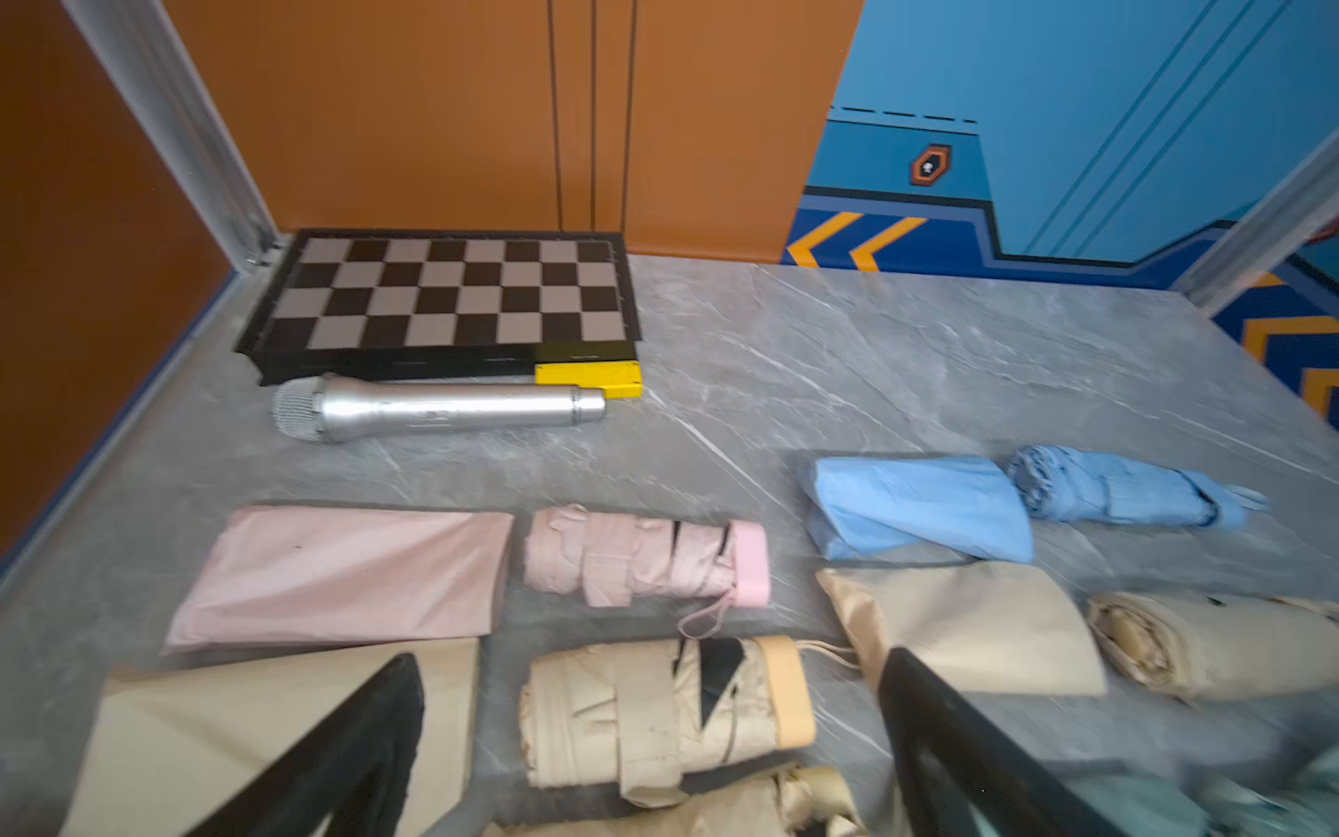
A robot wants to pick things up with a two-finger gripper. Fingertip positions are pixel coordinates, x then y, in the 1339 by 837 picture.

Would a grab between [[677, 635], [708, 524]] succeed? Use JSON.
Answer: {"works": true}

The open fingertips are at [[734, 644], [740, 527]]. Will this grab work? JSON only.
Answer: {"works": false, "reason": "off_balance"}

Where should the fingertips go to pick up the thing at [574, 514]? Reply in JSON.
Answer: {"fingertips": [[642, 510], [654, 630]]}

